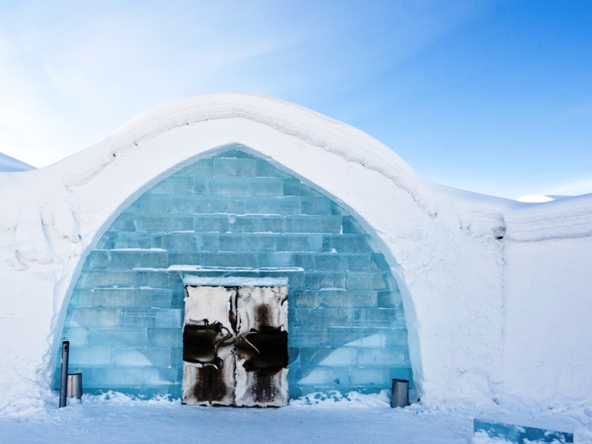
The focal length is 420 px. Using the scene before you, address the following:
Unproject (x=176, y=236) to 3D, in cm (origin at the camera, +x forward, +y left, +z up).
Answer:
(532, 157, -19)

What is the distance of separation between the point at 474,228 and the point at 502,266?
60 centimetres

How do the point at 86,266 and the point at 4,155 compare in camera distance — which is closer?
the point at 86,266

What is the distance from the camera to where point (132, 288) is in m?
5.15

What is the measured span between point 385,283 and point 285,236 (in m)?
1.47

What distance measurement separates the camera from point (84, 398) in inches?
188

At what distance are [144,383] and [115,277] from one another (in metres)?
1.44

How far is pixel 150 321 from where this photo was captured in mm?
5117

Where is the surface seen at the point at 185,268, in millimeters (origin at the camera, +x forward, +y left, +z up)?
(5275, 1438, -600)

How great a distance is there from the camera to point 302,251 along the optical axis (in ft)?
18.3

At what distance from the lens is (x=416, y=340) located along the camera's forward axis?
5.46 metres

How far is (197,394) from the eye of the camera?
193 inches

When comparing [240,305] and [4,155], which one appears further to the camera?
[4,155]

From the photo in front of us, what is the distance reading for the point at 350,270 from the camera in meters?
5.68

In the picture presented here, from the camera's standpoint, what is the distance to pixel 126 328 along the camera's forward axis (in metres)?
5.06

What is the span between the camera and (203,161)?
5535 millimetres

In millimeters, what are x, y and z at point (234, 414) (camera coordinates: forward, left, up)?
(4689, 721, -2260)

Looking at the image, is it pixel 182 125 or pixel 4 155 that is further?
pixel 4 155

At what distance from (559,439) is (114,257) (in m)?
5.24

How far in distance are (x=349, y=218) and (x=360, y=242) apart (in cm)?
34

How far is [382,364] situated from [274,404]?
5.10 feet
